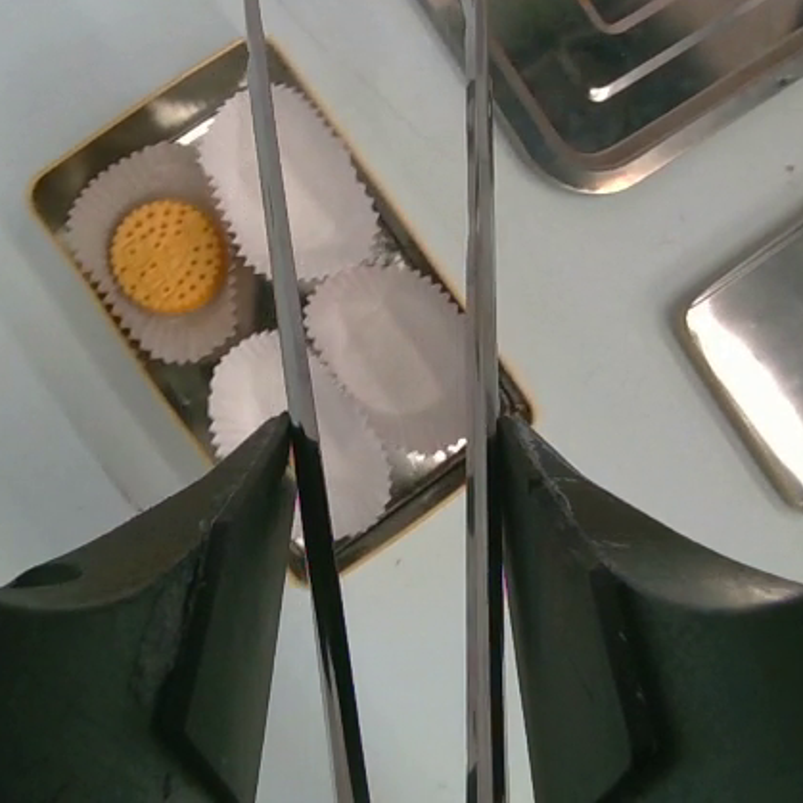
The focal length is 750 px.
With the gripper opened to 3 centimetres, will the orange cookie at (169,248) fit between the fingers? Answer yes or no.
no
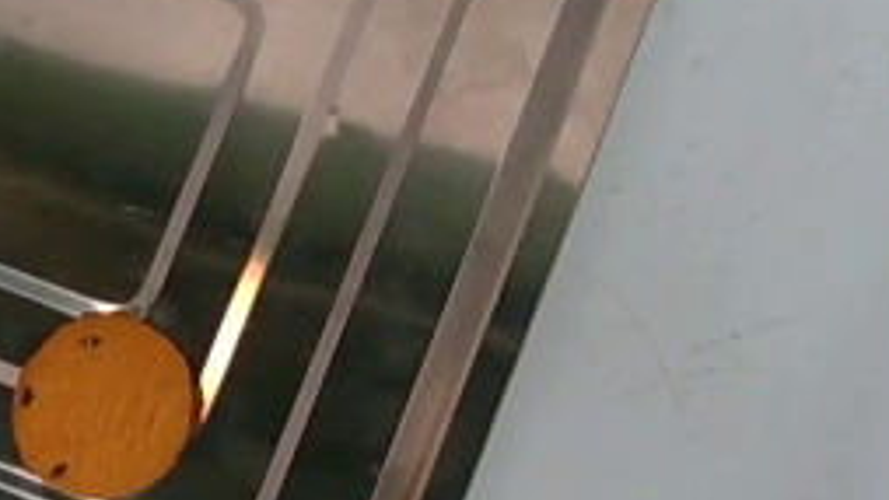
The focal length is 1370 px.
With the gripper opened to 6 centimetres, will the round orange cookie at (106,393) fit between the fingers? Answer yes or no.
yes
